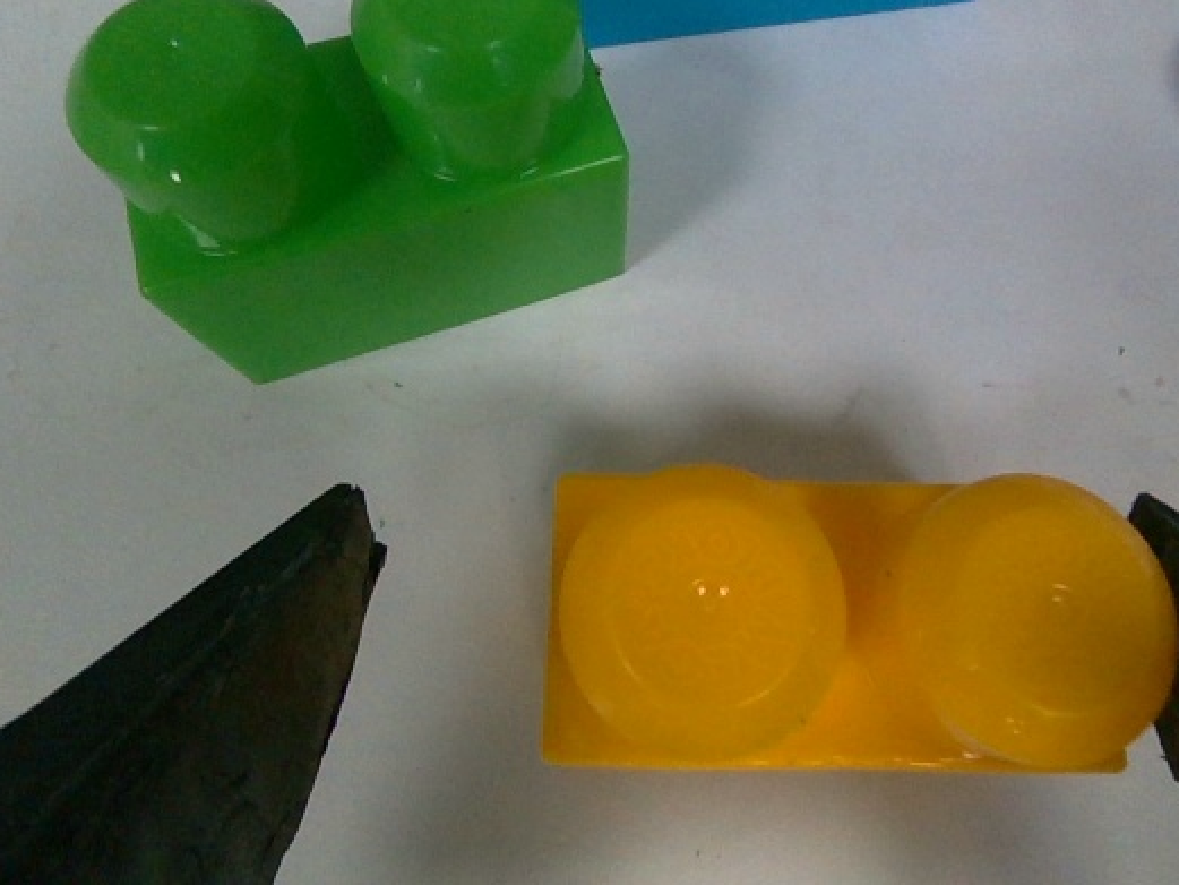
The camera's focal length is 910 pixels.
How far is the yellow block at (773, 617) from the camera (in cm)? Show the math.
Real size: about 5.7 cm
Edges: (550, 615), (1174, 623)
Size in the image = sqrt((1174 - 550)^2 + (623 - 615)^2) = 624 px
Distance = focal length * real size / size in the image = 910 * 5.7 / 624 = 8.3 cm
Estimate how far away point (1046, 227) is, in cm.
15.9
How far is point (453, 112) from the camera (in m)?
0.101
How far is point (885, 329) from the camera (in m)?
0.150
